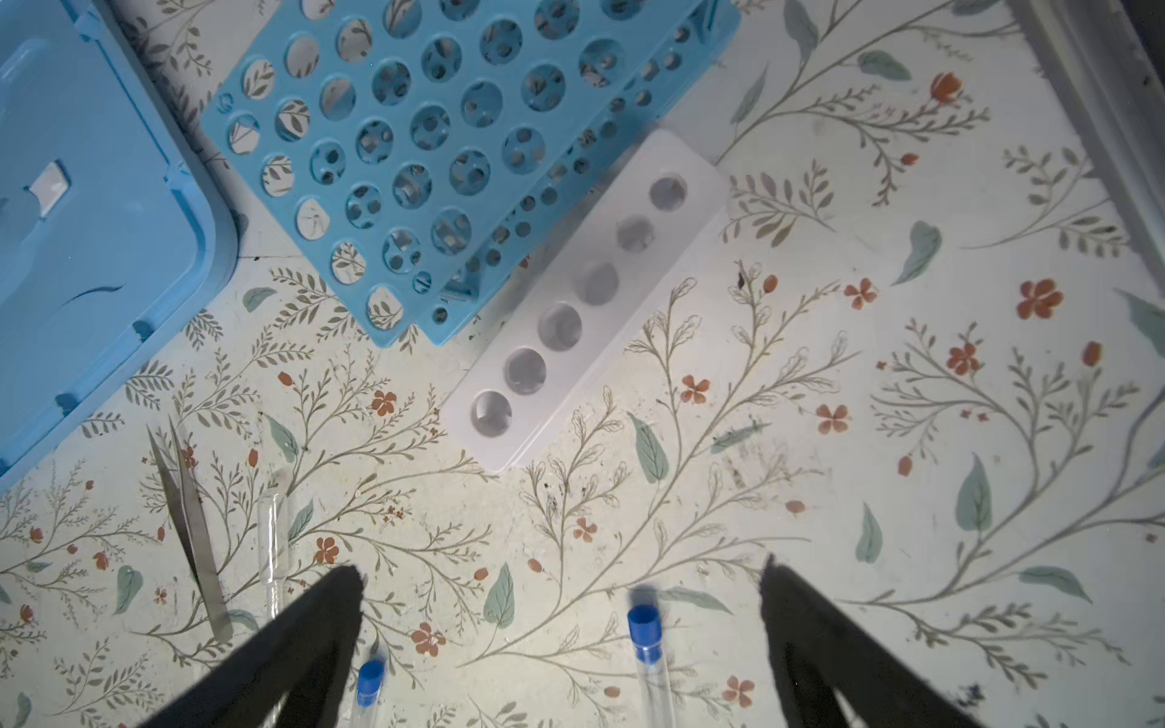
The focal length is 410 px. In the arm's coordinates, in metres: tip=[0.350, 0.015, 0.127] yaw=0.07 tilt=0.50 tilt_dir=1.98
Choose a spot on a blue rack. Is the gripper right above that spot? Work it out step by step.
Blue rack: pixel (459, 114)
Where the gripper would land: (598, 462)
Offset right in the picture ≈ -0.048 m
Offset up in the picture ≈ 0.137 m
Picture right, in the arm's axes = (cos(yaw), sin(yaw)) = (cos(0.07), sin(0.07)) = (0.998, 0.070)
Picture up, in the arm's axes = (-sin(yaw), cos(yaw)) = (-0.070, 0.998)
Move = offset right × picture right + offset up × picture up = -0.048 × (0.998, 0.070) + 0.137 × (-0.070, 0.998) = (-0.057, 0.133) m
New position = tip + move = (0.350, 0.015) + (-0.057, 0.133) = (0.293, 0.148) m
Distance to move = √((-0.057)² + 0.133²) = 0.145 m
Lined up (within 0.02 m)? 0.145 ≥ 0.02, so no
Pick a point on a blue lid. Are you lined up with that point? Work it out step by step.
Blue lid: pixel (370, 678)
Where the gripper would land: (598, 462)
Offset right in the picture ≈ -0.125 m
Offset up in the picture ≈ -0.115 m
Picture right, in the arm's axes = (cos(yaw), sin(yaw)) = (cos(0.07), sin(0.07)) = (0.998, 0.070)
Picture up, in the arm's axes = (-sin(yaw), cos(yaw)) = (-0.070, 0.998)
Move = offset right × picture right + offset up × picture up = -0.125 × (0.998, 0.070) + (-0.115) × (-0.070, 0.998) = (-0.117, -0.124) m
New position = tip + move = (0.350, 0.015) + (-0.117, -0.124) = (0.233, -0.109) m
Distance to move = √((-0.117)² + (-0.124)²) = 0.170 m
Lined up (within 0.02 m)? 0.170 ≥ 0.02, so no
